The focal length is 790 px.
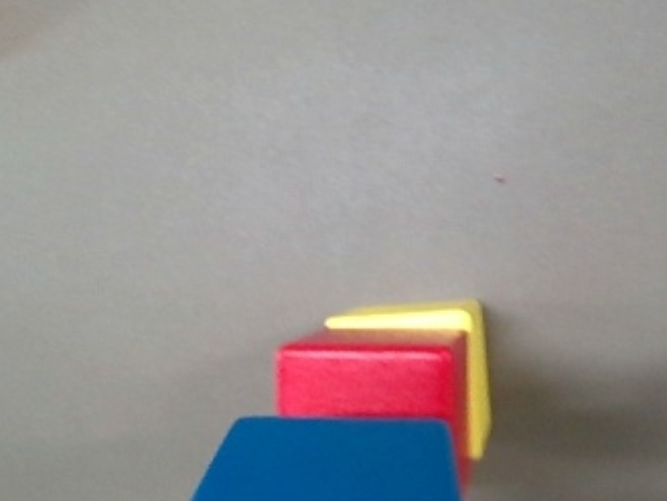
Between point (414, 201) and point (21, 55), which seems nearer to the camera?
point (414, 201)

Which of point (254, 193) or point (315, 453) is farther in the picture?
point (254, 193)

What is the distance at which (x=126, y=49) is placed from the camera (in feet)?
1.095

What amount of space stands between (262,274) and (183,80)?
86 millimetres

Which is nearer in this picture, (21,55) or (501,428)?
(501,428)

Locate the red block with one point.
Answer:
[363,382]

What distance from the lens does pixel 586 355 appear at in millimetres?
290

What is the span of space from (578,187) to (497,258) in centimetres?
4.0

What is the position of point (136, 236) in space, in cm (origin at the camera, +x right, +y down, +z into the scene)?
(-8.2, -0.6, 33.4)

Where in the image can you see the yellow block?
(477,378)

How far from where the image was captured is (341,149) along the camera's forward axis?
312 mm

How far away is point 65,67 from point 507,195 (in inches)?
7.59

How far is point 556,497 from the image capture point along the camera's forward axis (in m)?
0.293

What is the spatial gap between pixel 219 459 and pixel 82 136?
21.7 centimetres

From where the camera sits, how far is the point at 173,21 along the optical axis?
0.329 m

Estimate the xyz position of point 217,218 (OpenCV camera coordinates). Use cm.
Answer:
(-4.7, -1.3, 32.5)

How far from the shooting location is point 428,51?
0.304m

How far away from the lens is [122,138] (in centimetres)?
33.5

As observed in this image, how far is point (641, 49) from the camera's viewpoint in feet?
0.935
